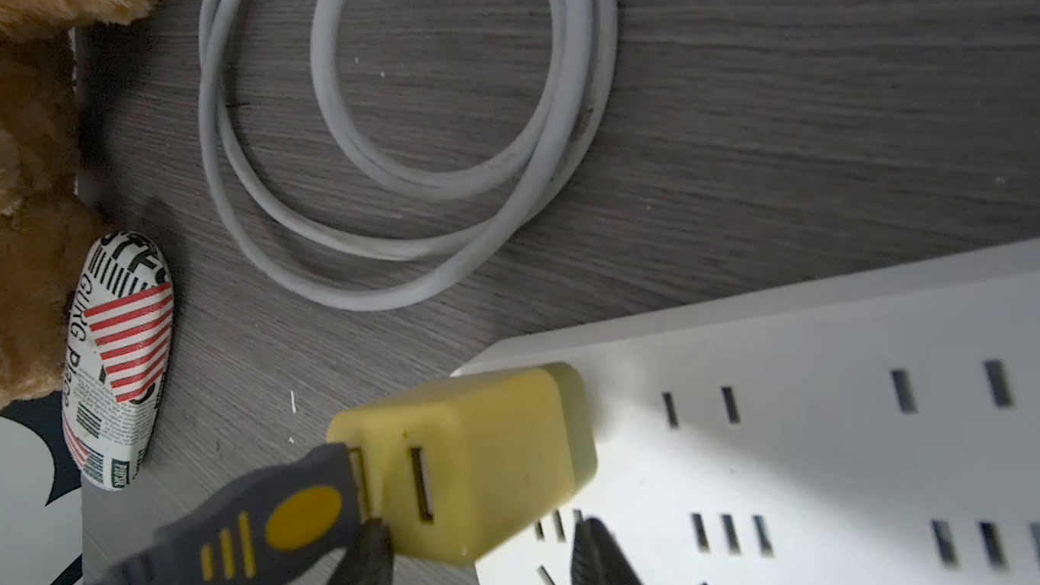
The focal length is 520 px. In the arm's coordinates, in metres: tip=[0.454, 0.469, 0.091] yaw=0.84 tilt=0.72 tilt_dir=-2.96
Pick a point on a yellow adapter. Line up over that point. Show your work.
Yellow adapter: at (478, 460)
Spot straight below the gripper: (496, 542)
Offset right in the image ≈ -0.002 m
Offset up in the image ≈ 0.016 m
Image right, in the arm's axes = (cos(yaw), sin(yaw)) = (cos(0.84), sin(0.84)) = (0.667, 0.745)
Image up, in the arm's axes = (-sin(yaw), cos(yaw)) = (-0.745, 0.667)
Move = offset right × image right + offset up × image up = -0.002 × (0.667, 0.745) + 0.016 × (-0.745, 0.667) = (-0.013, 0.009) m
New position = tip + move = (0.454, 0.469) + (-0.013, 0.009) = (0.441, 0.478) m
Length of the move = √((-0.013)² + 0.009²) = 0.016 m
Lined up already (within 0.02 m)? 0.016 < 0.02, so yes
